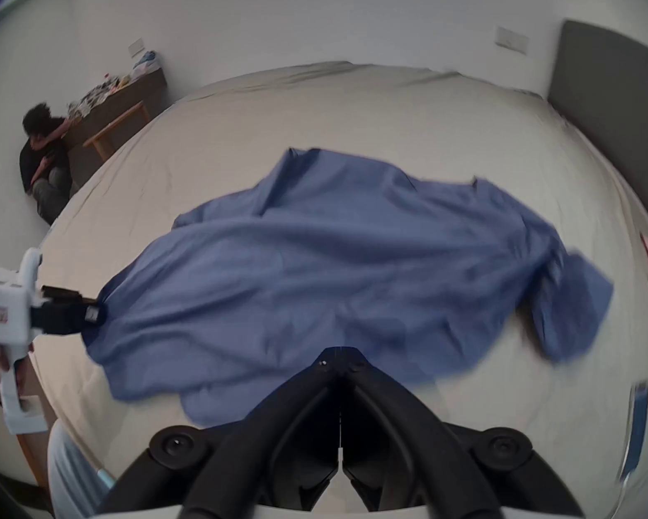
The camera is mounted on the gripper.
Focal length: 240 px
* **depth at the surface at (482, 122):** 460 millimeters
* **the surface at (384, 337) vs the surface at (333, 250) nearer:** the surface at (384, 337)
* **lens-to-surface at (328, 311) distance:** 220 millimeters
